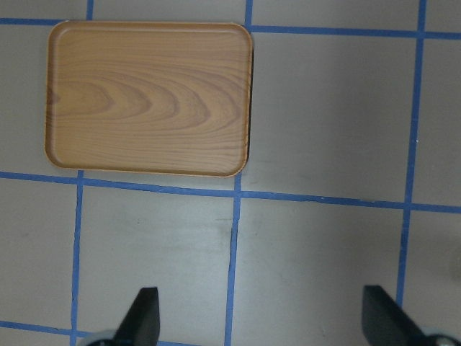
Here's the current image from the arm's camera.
EE-frame vertical error the tray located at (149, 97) - up by 13.5 cm
sideways alignment to the tray - left by 13.6 cm
range to the tray - 49.4 cm
